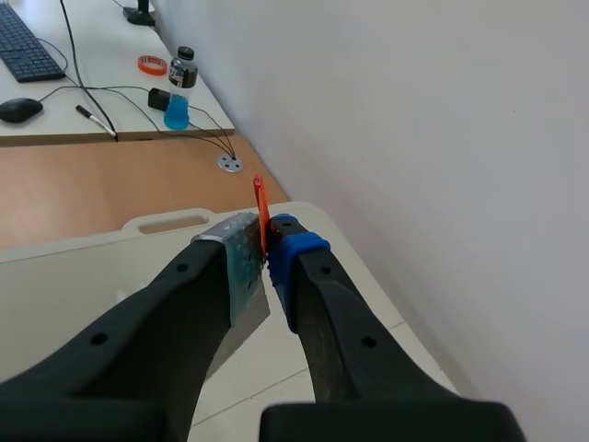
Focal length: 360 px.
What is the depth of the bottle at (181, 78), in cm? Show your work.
Actual span ≈ 22.3 cm
Edges: (175, 129), (186, 47)
Apparent span = √((186 − 175)² + (129 − 47)²) = 83 px
Distance = focal length × actual span / apparent span = 360 × 22.3 / 83 = 96.7 cm
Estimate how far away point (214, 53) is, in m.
1.15
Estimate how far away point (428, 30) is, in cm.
58.7
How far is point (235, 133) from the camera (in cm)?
113.1
